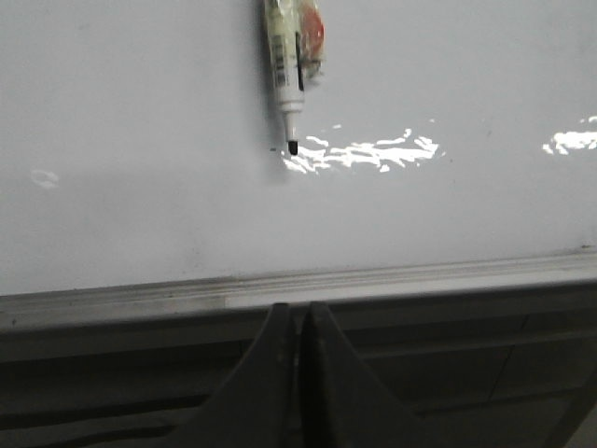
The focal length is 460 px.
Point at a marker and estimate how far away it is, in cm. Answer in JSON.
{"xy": [283, 14], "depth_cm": 20.2}
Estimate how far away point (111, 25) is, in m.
0.22
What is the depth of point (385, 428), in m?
0.07
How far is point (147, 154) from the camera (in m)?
0.23
